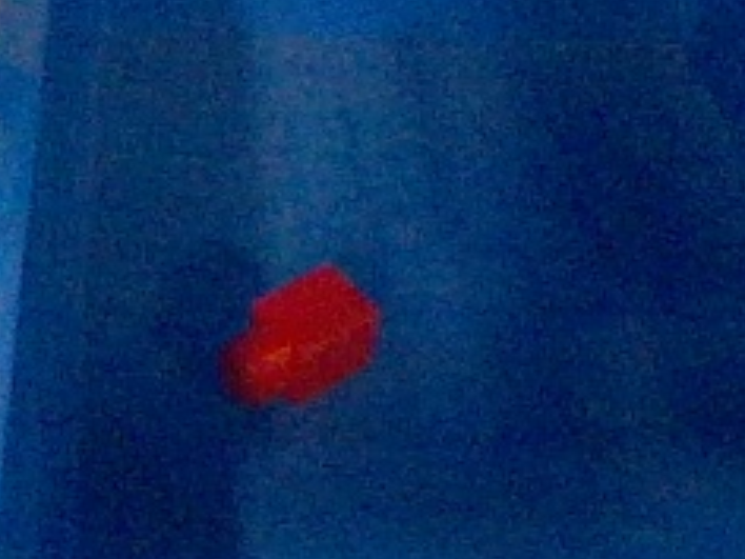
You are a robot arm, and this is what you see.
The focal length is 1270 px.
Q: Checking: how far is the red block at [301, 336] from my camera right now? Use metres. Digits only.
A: 0.464
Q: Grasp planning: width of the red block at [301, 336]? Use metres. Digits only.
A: 0.044
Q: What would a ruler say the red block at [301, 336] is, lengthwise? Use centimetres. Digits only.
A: 6.4
